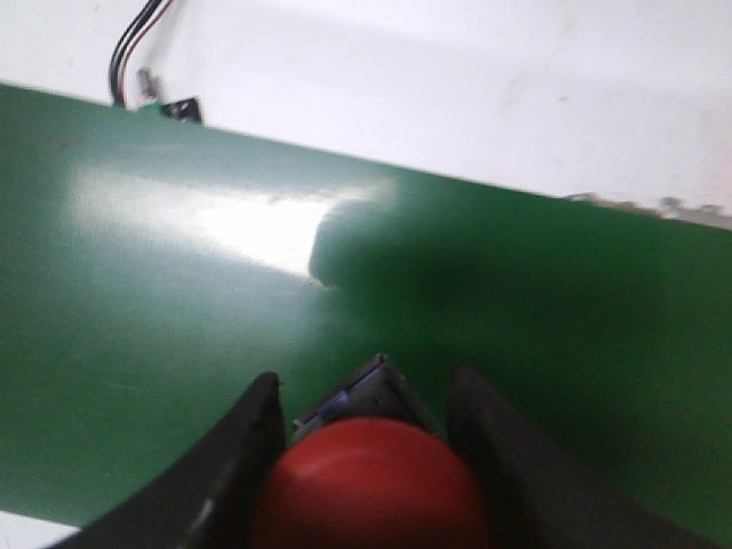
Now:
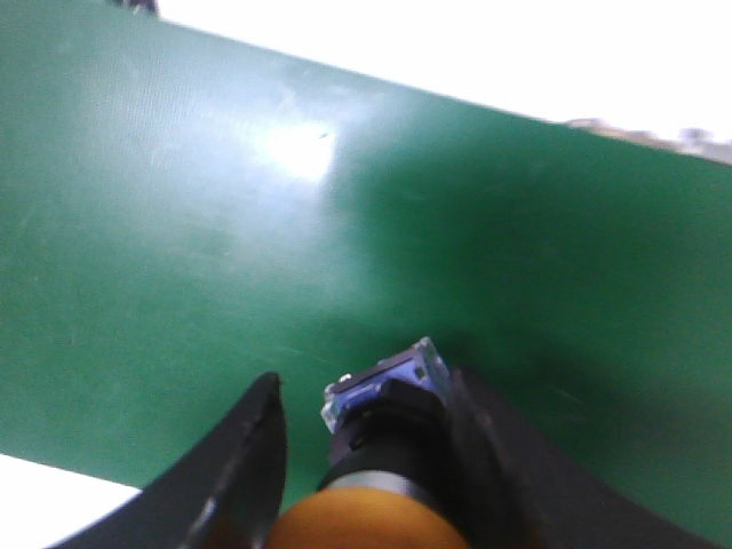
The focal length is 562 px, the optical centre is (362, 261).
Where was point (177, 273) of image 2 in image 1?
[241, 342]
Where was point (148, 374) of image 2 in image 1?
hidden
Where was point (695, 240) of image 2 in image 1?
[683, 289]
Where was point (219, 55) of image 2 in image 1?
[276, 155]
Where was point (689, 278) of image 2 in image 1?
[681, 322]
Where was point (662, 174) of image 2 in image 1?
[650, 236]
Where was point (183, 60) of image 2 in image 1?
[246, 160]
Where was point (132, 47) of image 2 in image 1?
[202, 152]
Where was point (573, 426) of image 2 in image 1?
[598, 459]
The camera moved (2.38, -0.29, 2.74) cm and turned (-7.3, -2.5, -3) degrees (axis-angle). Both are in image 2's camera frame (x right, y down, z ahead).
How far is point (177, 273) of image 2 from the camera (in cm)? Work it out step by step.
Same point in image 1: (241, 342)
Lens distortion: small
Without the rotation = (241, 342) rotated by (7.3, 2.5, 3) degrees = (265, 264)
Disparity in x = 265 - 177 = 88 px
Pixels from centre = 265 - 362 = -97 px
Depth = (focal length * move right - pixels from centre * move ahead) / disparity = (562 * 2.38 - (-97) * 2.74) / 88 = (1337.56 - (-265.78)) / 88 = 1603.34 / 88 = 18.2 cm
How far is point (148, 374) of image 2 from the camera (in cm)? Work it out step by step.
Same point in image 1: hidden, so can't triangulate
Estimated depth ≈ 18.6 cm
